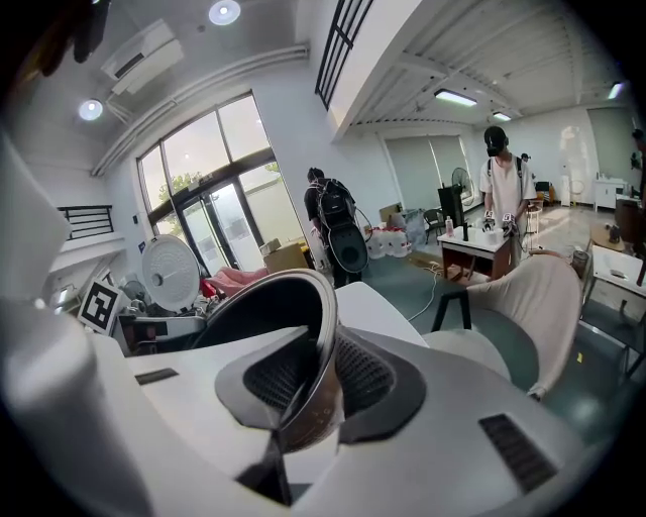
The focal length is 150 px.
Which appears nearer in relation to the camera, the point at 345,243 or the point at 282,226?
the point at 345,243

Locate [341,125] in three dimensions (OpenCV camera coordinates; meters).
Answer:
(0.300, -2.095, 2.084)

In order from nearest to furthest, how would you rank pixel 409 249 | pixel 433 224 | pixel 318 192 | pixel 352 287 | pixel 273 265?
1. pixel 352 287
2. pixel 318 192
3. pixel 273 265
4. pixel 409 249
5. pixel 433 224

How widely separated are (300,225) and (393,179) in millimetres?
2318

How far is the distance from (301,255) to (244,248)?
1742 millimetres

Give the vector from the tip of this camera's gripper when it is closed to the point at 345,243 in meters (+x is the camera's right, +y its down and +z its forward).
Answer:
(0.219, -0.138, 1.337)

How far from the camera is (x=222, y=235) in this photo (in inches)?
116.34

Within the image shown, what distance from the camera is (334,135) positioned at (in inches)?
96.22

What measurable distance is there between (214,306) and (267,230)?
210.4cm

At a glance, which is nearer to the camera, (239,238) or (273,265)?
(273,265)

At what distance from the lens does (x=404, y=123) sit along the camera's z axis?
2739 mm

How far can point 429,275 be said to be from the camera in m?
1.660

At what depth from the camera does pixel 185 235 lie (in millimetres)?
2742

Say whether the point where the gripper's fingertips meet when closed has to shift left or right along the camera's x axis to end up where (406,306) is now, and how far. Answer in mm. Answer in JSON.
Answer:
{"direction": "right", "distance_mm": 826}

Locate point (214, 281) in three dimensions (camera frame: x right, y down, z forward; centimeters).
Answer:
(-129.4, 34.0, 157.6)

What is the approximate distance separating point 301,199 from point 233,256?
1932 mm

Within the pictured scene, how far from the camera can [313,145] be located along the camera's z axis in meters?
2.657

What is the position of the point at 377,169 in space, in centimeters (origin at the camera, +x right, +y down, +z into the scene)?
(115.3, -180.1, 295.6)

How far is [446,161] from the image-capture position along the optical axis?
324.0 cm

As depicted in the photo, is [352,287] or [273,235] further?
[273,235]

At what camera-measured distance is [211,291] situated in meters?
2.742

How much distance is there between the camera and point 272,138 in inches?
99.60

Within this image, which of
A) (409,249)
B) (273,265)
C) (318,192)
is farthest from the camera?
(409,249)

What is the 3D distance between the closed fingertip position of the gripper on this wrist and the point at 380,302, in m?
0.457

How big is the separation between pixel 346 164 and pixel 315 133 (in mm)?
887

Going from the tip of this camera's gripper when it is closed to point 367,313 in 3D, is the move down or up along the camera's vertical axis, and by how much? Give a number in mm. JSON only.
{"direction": "down", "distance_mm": 146}

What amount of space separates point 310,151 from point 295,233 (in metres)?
1.707
